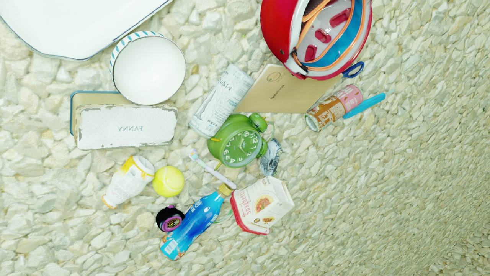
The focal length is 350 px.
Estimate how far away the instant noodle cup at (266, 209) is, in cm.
87.1
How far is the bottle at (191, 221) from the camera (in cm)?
83.7
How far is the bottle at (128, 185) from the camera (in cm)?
67.4
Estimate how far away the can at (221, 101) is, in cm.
68.4
